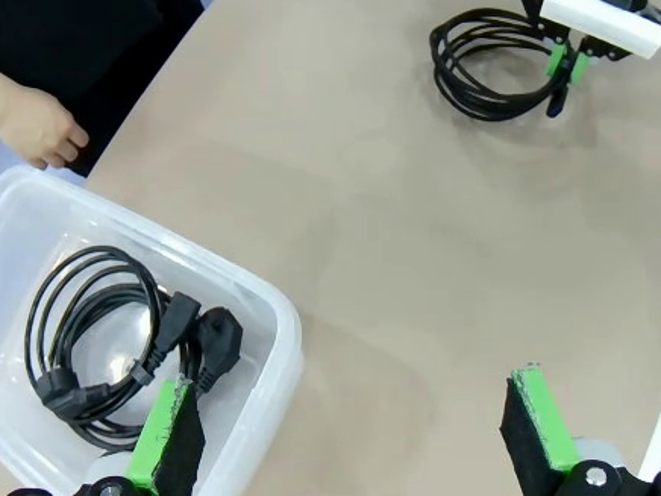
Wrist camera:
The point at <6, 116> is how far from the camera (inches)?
It's roughly 23.7 in from the lens.

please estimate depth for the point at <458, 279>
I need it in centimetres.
It's about 44.0 cm away.

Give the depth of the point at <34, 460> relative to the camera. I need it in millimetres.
Somewhere near 353 mm.

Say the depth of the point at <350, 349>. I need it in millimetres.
It's roughly 436 mm from the lens.

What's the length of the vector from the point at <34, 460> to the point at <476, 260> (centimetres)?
About 38.7 cm.

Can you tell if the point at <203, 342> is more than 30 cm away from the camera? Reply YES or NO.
YES

